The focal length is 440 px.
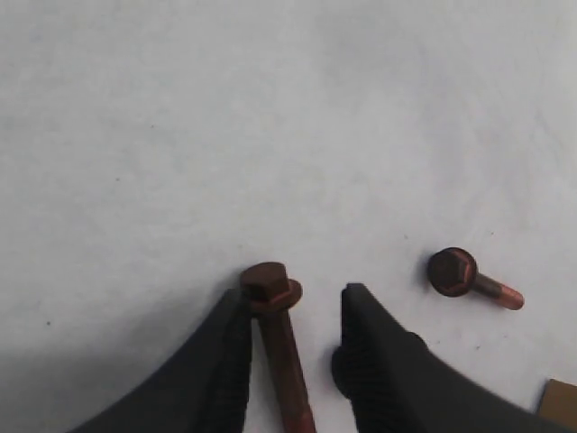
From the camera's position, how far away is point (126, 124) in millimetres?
114

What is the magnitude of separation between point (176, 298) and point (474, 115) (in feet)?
0.47

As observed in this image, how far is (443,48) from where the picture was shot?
0.589 ft

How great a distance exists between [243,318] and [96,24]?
0.08 metres

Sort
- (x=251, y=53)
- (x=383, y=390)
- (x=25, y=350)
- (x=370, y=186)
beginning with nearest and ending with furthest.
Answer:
(x=383, y=390)
(x=25, y=350)
(x=251, y=53)
(x=370, y=186)

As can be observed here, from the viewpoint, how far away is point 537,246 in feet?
0.69

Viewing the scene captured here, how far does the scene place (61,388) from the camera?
0.10 m

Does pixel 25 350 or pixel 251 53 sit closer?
pixel 25 350

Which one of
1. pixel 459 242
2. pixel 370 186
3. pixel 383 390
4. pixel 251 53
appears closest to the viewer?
pixel 383 390

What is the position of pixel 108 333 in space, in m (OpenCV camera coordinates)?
(-0.046, 0.033, 0.110)

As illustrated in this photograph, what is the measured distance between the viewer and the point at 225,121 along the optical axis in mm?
128

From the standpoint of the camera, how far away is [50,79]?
10.5cm

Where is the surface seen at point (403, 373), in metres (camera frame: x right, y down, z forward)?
(0.019, 0.031, 0.079)

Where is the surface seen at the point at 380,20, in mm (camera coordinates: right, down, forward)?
(31, -64, 162)

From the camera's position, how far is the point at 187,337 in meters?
0.12

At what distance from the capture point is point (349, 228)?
0.15m

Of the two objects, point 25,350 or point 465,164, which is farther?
point 465,164

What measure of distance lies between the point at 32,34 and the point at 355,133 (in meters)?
0.10

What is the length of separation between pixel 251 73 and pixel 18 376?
97mm

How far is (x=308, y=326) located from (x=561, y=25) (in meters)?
0.20

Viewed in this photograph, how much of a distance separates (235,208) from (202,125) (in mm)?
25

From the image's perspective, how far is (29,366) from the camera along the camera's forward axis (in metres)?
0.10

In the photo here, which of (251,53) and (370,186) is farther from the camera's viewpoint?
(370,186)
